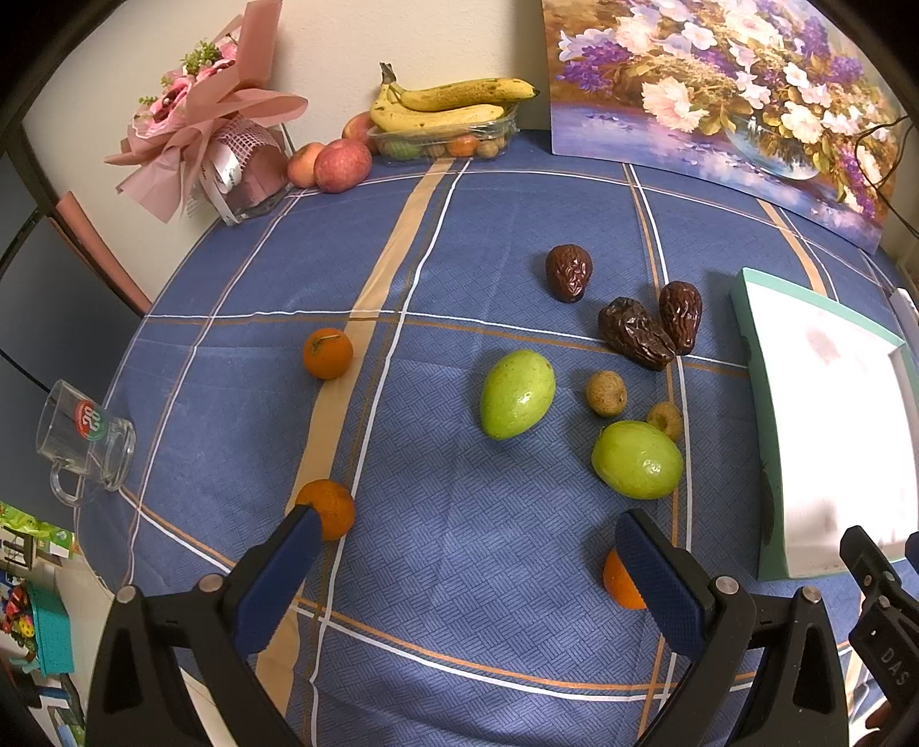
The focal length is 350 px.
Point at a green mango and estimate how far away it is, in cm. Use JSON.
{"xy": [518, 390], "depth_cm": 18.2}
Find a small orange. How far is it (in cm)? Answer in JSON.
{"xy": [327, 496], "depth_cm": 17.6}
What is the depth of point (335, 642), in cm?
16.0
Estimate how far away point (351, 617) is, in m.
0.167
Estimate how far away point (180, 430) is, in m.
0.245
